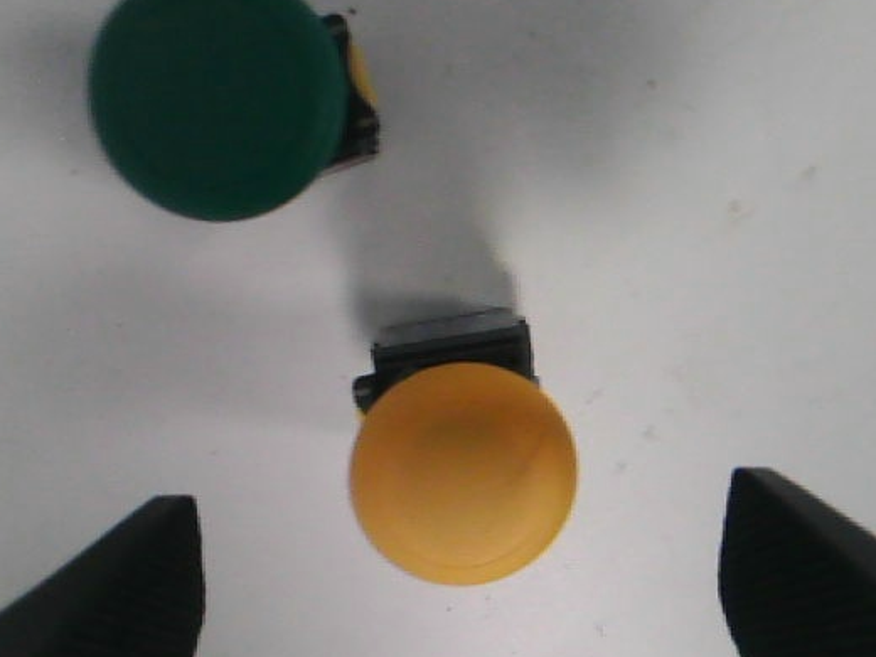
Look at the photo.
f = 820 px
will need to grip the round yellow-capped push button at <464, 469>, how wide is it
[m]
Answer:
Maybe 0.040 metres.
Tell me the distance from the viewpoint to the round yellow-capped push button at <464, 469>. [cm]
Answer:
Roughly 14.3 centimetres from the viewpoint.
